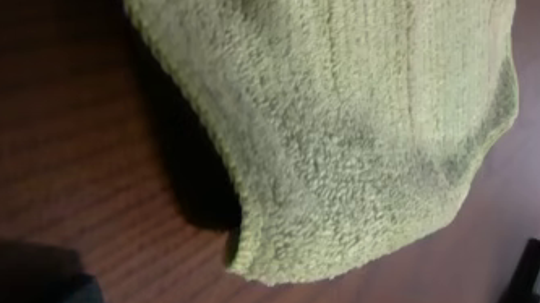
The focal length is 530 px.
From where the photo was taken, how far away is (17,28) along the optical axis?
8.5 centimetres

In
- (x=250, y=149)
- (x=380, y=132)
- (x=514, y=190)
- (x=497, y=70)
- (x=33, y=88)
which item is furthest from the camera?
(x=514, y=190)

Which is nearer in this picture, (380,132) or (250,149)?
(250,149)

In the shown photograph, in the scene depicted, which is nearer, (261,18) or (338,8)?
(261,18)

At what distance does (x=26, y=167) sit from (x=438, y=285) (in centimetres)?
26.2

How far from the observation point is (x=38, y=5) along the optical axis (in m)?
0.087

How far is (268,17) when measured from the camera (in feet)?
0.426

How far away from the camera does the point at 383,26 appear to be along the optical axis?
0.603 ft

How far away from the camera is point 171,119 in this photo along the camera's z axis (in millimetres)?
115

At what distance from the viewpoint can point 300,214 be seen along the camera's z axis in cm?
12.6

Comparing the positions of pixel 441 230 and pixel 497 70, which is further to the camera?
pixel 497 70

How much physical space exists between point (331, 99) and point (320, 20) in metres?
0.023

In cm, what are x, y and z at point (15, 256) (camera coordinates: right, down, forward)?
(-4.1, 1.7, 9.2)

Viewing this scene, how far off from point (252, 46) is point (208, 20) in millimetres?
15

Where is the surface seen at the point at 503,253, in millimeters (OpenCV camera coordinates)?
(211, 92, 459)

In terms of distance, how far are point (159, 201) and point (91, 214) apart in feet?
0.054

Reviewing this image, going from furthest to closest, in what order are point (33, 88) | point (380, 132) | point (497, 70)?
point (497, 70) > point (380, 132) > point (33, 88)

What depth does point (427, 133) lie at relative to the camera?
0.755ft

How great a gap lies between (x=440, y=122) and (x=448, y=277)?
0.117 meters

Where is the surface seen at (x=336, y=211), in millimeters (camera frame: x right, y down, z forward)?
(18, 16, 139)

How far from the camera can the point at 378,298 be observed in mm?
227

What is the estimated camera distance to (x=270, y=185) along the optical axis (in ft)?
0.389

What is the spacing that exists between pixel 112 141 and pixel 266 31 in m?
0.048
